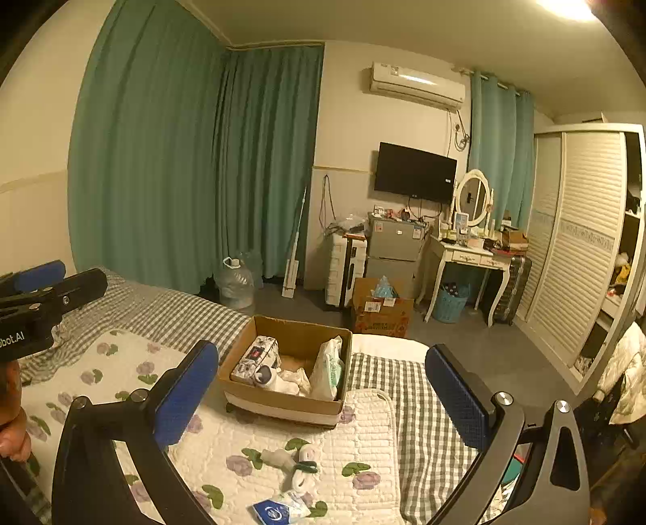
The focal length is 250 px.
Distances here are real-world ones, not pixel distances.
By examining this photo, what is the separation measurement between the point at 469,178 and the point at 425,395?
6.875ft

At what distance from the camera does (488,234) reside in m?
1.95

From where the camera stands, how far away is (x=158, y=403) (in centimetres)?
5.8

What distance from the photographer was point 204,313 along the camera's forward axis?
2.143ft

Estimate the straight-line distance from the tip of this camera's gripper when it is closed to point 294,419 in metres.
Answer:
0.36

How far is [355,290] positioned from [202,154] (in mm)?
1719

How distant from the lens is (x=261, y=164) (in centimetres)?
209.7

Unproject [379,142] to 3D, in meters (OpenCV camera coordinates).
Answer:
(0.490, -1.113, 1.927)

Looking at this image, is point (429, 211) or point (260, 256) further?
point (260, 256)

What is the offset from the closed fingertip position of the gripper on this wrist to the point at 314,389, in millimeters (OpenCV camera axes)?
(-17, 186, 297)

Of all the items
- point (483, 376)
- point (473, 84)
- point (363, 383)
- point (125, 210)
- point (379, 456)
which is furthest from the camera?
point (473, 84)

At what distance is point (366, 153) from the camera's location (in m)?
1.97

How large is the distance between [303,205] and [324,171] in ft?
1.19

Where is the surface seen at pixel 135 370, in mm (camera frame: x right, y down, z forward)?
(-432, 229, 417)

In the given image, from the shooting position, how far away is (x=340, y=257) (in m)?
1.88

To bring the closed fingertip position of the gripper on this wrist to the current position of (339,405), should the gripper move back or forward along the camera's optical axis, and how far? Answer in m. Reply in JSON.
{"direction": "forward", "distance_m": 0.230}

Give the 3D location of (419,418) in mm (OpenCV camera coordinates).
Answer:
(192, 295, 405)

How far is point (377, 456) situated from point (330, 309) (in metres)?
1.77

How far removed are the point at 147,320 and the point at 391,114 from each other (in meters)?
2.26

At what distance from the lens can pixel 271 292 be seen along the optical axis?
230.6 centimetres

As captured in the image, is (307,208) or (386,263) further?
(307,208)

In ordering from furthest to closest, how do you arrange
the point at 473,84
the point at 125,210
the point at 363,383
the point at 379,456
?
1. the point at 473,84
2. the point at 125,210
3. the point at 363,383
4. the point at 379,456

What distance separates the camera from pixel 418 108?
1770 millimetres

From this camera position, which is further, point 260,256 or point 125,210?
point 260,256

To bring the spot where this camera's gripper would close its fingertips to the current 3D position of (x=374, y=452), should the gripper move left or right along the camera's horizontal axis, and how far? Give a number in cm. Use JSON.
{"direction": "right", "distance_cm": 9.2}

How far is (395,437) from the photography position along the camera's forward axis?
0.38 m

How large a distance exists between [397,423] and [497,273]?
7.067 feet
